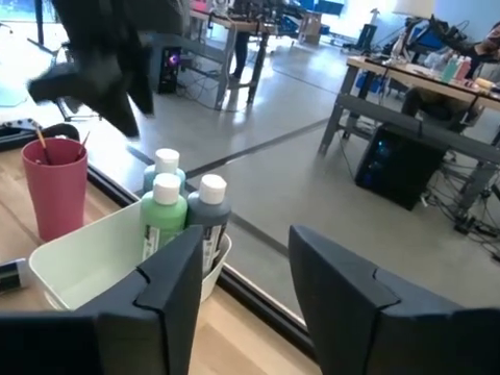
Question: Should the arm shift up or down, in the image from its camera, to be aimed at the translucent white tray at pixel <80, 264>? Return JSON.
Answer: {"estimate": "down"}

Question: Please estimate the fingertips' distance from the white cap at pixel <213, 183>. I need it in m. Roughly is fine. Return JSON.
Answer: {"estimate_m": 0.25}

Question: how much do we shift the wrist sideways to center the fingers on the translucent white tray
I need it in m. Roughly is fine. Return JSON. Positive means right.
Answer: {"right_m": -0.18}

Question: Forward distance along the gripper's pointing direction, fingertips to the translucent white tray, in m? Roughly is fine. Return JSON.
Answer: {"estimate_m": 0.25}

